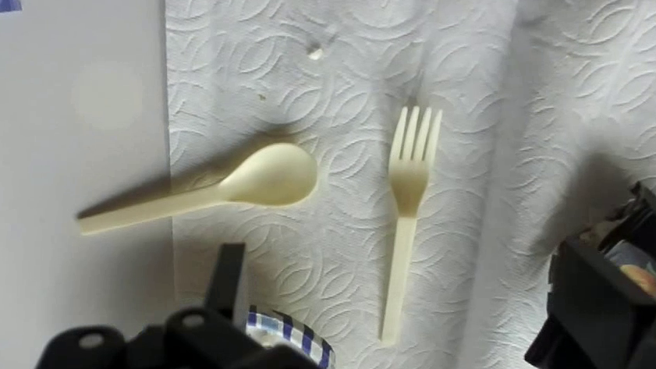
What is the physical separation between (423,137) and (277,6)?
10.2 centimetres

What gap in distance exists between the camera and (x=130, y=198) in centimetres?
32.3

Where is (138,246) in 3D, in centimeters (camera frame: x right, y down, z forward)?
(-11.3, 3.7, 33.3)

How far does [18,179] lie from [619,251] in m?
0.33

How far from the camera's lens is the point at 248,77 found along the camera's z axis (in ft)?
1.00

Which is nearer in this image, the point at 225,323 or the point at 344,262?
the point at 225,323

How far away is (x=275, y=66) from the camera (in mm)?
302

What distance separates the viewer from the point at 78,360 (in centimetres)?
9.8

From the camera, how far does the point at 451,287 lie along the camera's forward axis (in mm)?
346

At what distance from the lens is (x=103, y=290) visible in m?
0.34

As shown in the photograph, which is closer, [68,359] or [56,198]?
[68,359]

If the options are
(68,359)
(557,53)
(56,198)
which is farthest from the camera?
(56,198)

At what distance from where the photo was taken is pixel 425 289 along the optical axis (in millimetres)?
346

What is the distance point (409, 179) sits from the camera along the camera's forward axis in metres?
0.32

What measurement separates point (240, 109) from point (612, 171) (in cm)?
20.7

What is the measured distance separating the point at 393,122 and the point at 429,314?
122 millimetres

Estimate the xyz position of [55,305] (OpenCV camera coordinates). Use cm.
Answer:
(-17.0, 7.5, 34.6)

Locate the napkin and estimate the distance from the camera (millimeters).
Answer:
(338, 255), 335 millimeters
